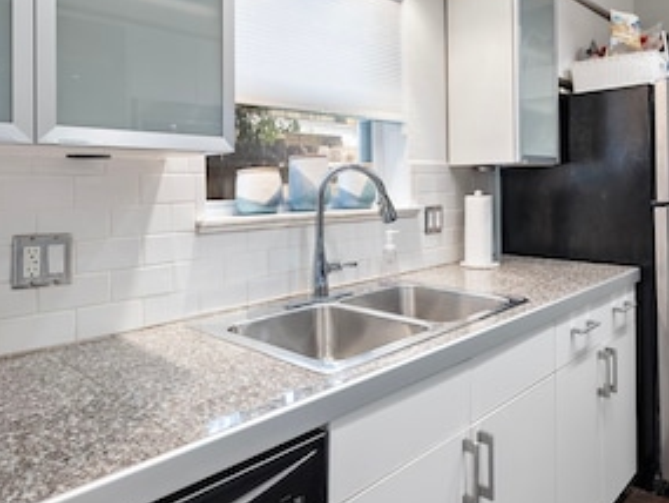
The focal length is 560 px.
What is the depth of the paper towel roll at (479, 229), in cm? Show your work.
Endpoints: (479, 190), (479, 268)
Physical span ≈ 32.6 cm
Span in pixels = 268 - 190 = 78 px
Distance = focal length * physical span / span in pixels = 560 * 32.6 / 78 = 234.1 cm
